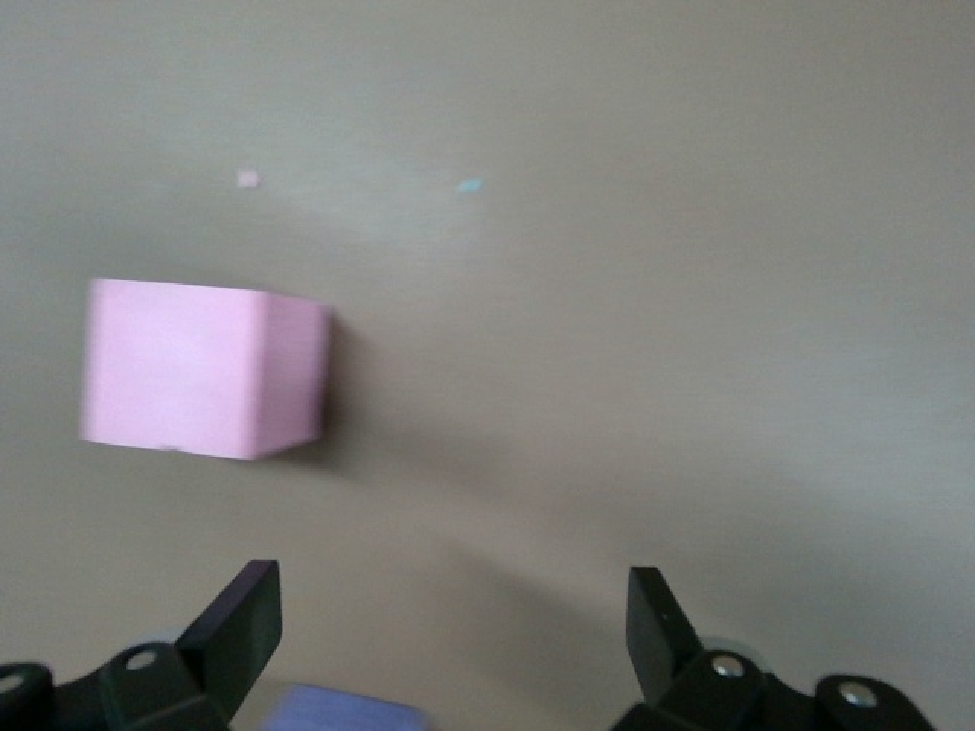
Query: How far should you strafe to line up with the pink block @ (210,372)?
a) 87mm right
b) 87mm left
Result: b
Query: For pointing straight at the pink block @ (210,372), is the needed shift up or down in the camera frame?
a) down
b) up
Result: b
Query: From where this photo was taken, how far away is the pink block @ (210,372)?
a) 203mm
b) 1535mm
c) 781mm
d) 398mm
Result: a
